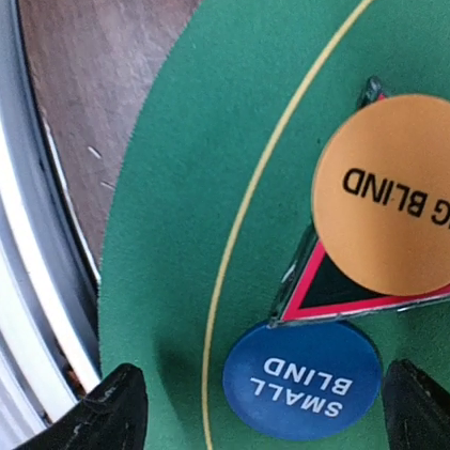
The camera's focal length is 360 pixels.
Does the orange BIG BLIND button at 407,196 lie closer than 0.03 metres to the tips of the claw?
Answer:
Nope
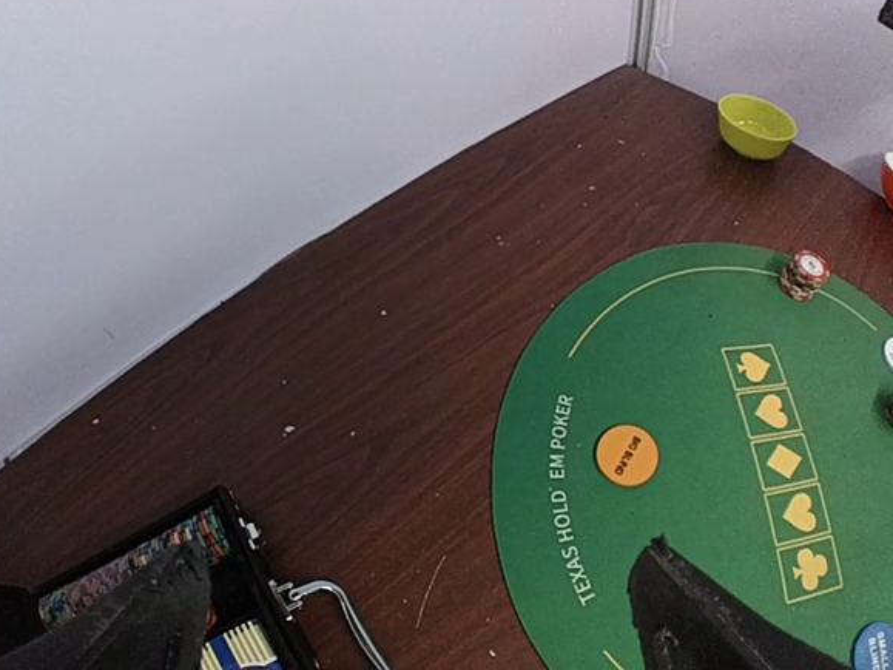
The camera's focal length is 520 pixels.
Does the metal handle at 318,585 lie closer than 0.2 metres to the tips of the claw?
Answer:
Nope
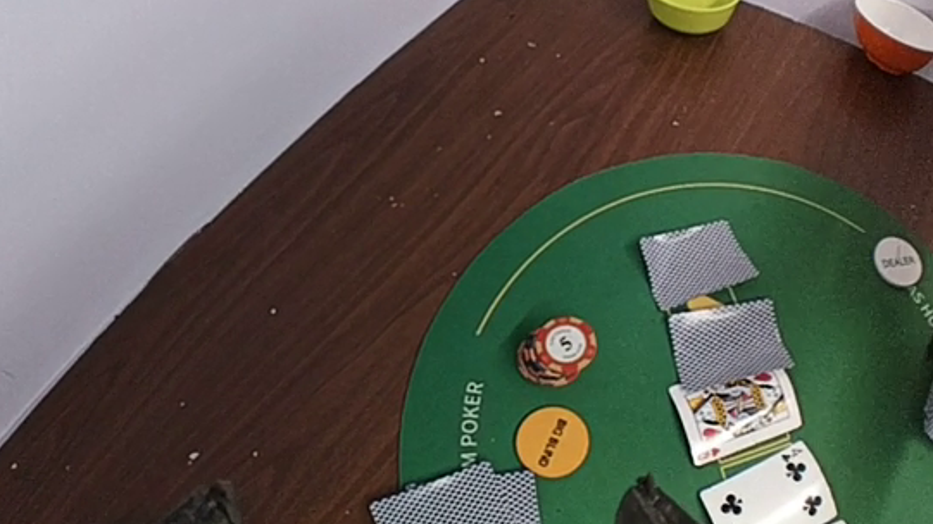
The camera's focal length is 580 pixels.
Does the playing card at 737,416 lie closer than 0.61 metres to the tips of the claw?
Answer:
Yep
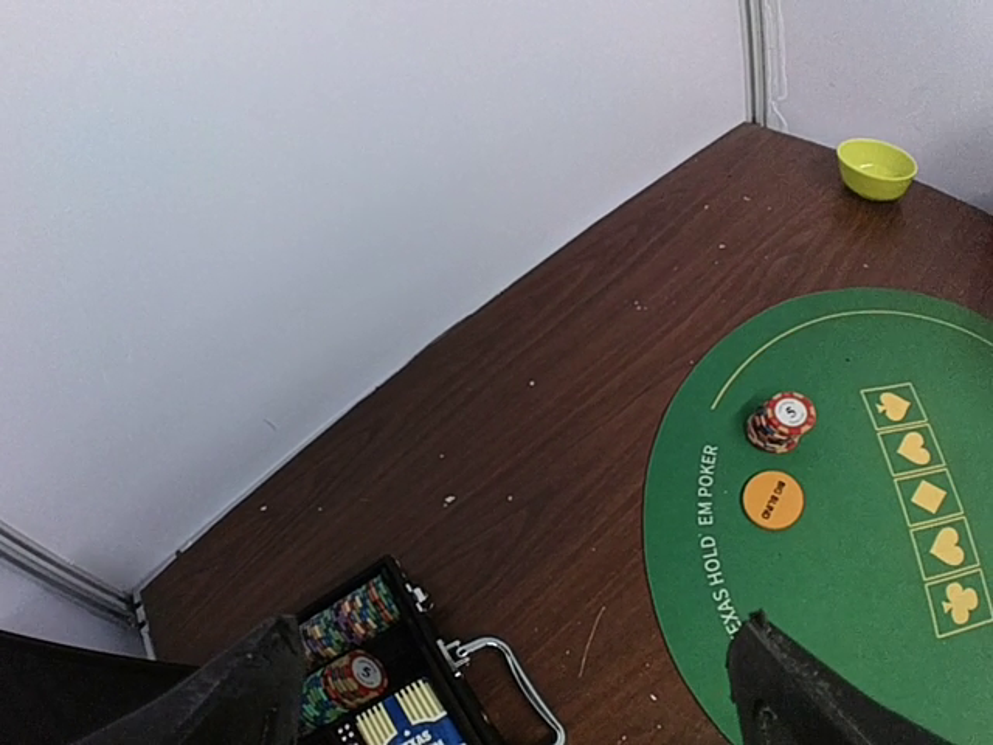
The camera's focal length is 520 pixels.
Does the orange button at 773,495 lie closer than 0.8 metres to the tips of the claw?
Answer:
Yep
